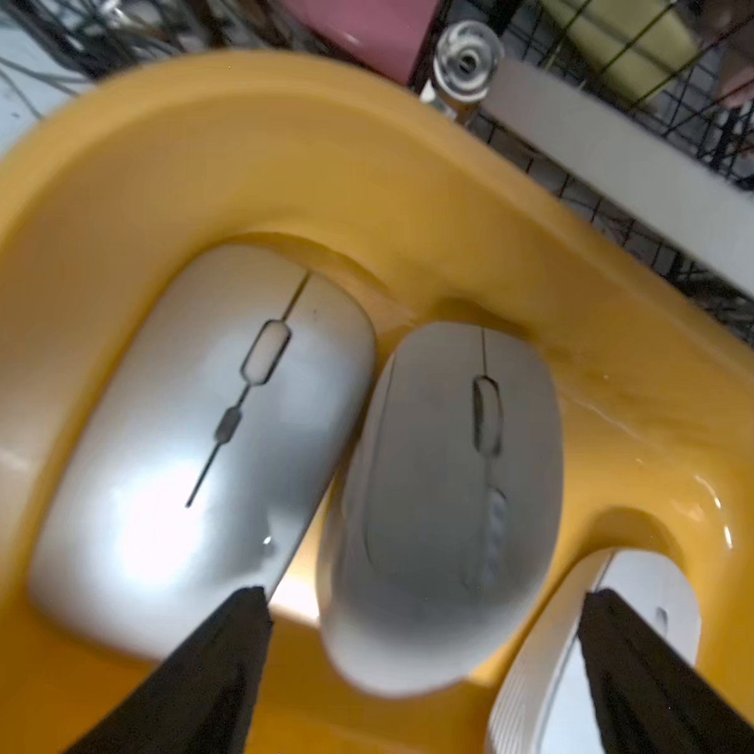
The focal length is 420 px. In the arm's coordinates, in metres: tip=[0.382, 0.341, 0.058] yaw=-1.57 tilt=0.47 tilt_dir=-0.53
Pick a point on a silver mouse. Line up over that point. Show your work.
Silver mouse: pixel (210, 444)
Going straight down, the gripper lands at: (425, 589)
Error right in the picture: about -0.050 m
Error up in the picture: about 0.033 m
Picture right, in the arm's axes = (cos(yaw), sin(yaw)) = (cos(-1.57), sin(-1.57)) = (0.001, -1.000)
Picture up, in the arm's axes = (-sin(yaw), cos(yaw)) = (1.000, 0.001)
Move = error right * picture right + error up * picture up = -0.050 * (0.001, -1.000) + 0.033 * (1.000, 0.001) = (0.033, 0.050) m
Target = tip + move = (0.382, 0.341) + (0.033, 0.050) = (0.415, 0.391) m
Length of the move = sqrt(0.033^2 + 0.050^2) = 0.060 m
Lined up before the move (within 0.02 m)? 0.060 >= 0.02, so no
